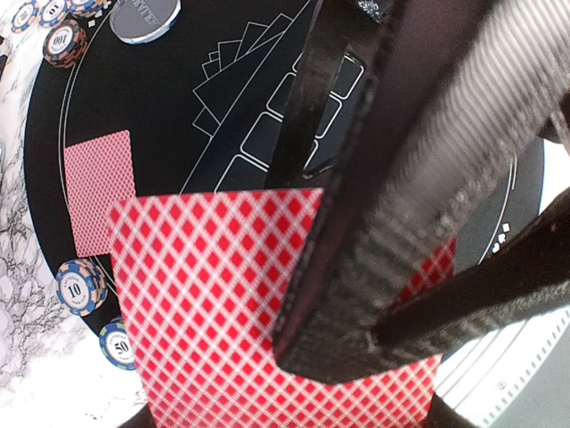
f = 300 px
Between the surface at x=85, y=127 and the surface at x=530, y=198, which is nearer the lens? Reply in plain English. When the surface at x=530, y=198 and the surface at x=85, y=127 are compared by distance to the camera, the closer is the surface at x=85, y=127.
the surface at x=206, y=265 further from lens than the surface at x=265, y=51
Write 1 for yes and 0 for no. 0
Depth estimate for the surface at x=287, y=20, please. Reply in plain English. The camera sees the surface at x=287, y=20 at a depth of 197 mm.
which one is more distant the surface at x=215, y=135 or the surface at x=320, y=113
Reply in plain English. Checking the surface at x=215, y=135 against the surface at x=320, y=113, the farther from the camera turns out to be the surface at x=215, y=135.
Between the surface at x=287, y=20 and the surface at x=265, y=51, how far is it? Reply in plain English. The straight-line distance between the surface at x=265, y=51 and the surface at x=287, y=20 is 33 mm.
